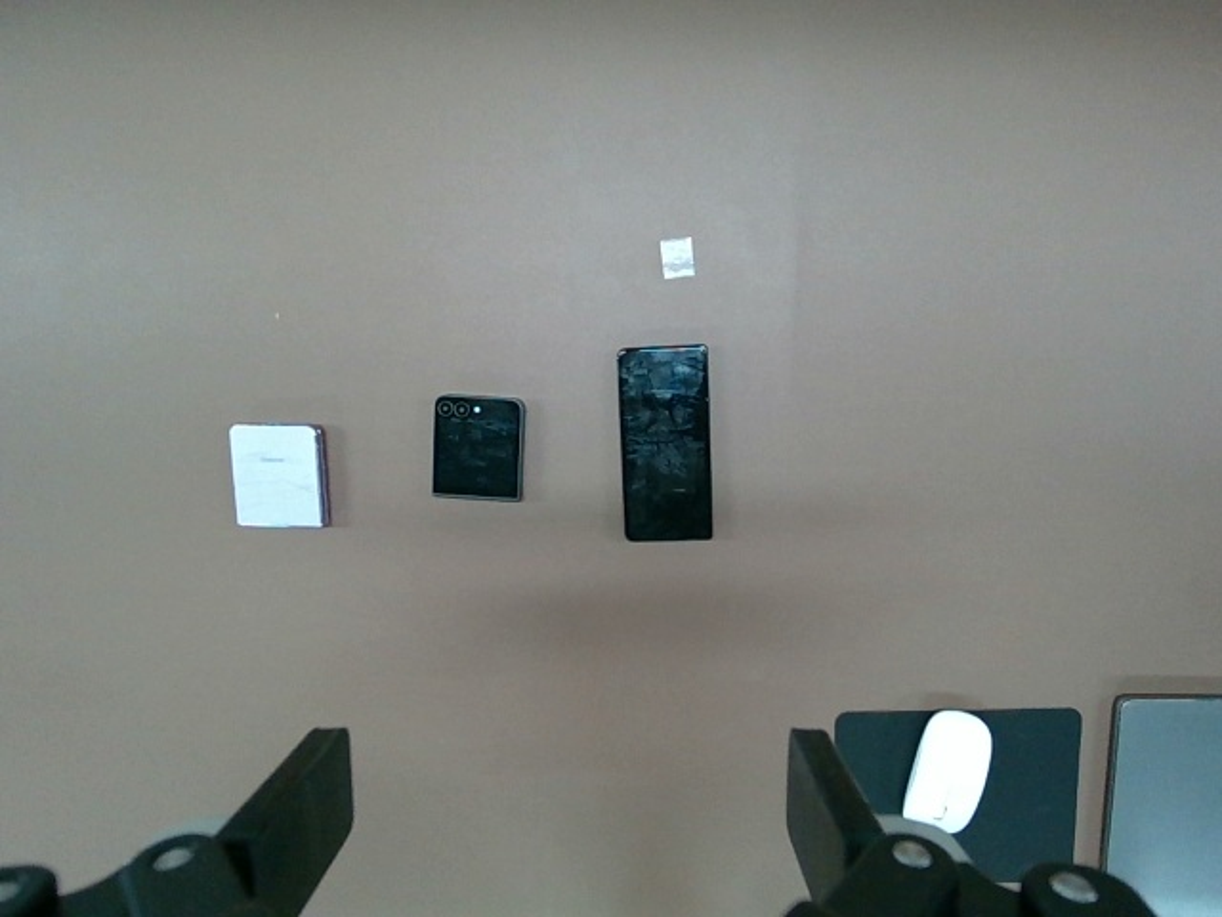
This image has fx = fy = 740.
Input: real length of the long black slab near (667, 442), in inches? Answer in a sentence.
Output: I'd say 6 inches.
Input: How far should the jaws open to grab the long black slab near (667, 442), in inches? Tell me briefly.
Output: Best guess: 3 inches.
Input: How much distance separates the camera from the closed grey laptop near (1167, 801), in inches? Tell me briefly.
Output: 25 inches from the camera.
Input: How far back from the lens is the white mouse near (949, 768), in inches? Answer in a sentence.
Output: The camera is 24 inches from the white mouse near (949, 768).
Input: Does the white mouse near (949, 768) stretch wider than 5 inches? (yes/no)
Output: No.
